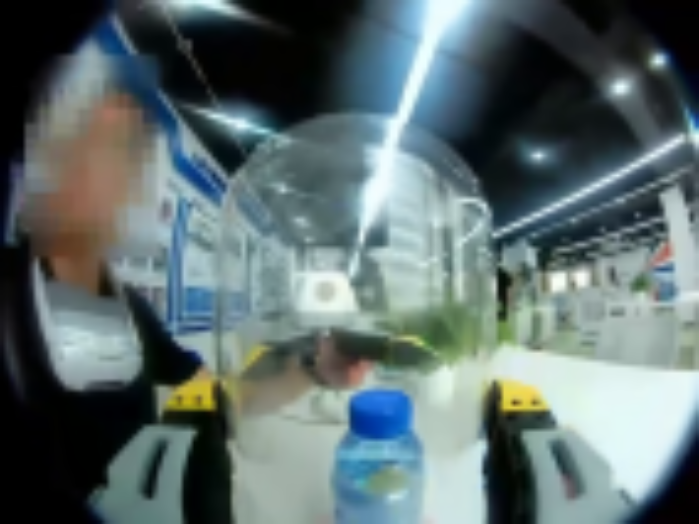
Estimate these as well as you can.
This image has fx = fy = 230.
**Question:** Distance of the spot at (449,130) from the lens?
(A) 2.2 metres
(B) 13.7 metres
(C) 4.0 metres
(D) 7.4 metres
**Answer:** A

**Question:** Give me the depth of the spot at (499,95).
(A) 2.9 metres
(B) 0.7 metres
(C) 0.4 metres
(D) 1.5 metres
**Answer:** D

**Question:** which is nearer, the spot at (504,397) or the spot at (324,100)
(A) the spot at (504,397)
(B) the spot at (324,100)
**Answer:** A

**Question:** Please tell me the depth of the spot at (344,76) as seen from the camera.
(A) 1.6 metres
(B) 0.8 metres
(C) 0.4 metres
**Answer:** A

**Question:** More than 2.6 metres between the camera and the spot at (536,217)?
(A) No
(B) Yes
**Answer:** B

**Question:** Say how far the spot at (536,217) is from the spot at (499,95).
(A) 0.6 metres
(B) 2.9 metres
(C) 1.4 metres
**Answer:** B

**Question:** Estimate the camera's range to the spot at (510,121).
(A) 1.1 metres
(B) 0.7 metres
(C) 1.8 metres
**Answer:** C

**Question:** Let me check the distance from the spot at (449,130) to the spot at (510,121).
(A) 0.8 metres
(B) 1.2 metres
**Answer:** A

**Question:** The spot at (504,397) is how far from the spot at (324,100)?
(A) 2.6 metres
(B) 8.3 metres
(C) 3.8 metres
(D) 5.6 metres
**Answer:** A

